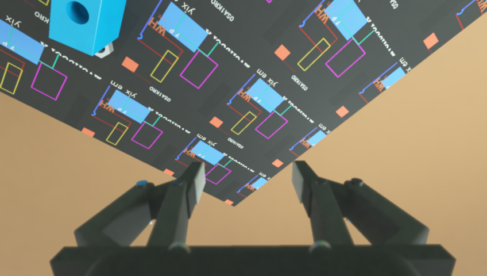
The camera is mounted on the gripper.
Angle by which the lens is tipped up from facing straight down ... 37°
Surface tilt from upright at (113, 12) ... 0°
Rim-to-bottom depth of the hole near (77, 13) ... 26 millimeters
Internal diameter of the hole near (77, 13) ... 20 millimeters
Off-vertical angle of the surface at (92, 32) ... 89°
